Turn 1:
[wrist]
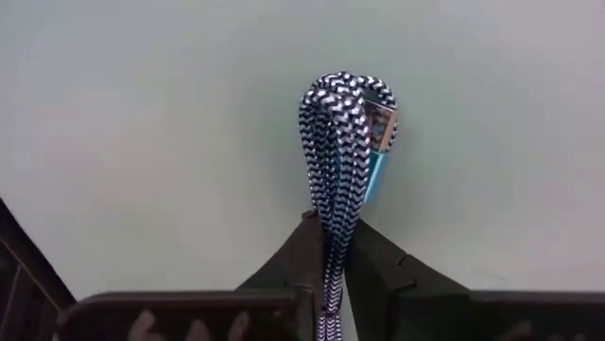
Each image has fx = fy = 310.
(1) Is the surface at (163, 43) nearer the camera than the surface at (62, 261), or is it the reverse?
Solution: the surface at (163, 43)
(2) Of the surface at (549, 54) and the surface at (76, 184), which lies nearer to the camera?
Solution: the surface at (549, 54)
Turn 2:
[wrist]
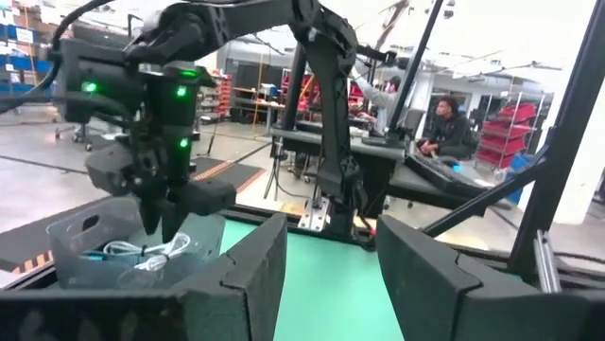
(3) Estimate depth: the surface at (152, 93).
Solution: 32.9cm
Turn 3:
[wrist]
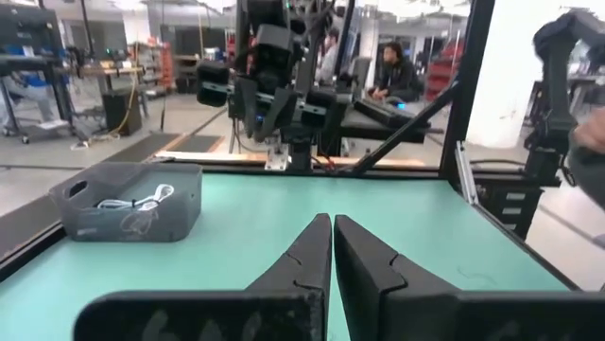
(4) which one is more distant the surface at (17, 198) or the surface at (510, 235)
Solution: the surface at (17, 198)
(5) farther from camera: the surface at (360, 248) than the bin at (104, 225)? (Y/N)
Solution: N
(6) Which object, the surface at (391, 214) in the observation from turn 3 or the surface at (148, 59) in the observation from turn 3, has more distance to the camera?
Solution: the surface at (148, 59) in the observation from turn 3
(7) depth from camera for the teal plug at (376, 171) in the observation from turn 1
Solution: 10.1cm
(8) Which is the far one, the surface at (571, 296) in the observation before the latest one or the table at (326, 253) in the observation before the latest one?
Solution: the table at (326, 253) in the observation before the latest one
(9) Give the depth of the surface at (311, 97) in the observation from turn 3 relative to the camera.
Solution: 43.4cm
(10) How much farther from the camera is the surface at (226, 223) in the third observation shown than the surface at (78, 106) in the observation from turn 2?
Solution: 24.3cm
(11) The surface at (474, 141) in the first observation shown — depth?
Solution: 10.9cm
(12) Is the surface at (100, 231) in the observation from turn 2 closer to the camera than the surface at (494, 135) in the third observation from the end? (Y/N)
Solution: N
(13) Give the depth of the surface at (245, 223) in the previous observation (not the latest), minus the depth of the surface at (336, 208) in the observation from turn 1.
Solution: 56.3cm
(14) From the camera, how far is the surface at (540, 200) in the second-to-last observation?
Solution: 55.7cm
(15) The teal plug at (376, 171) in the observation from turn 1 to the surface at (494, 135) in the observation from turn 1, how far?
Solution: 4.5cm
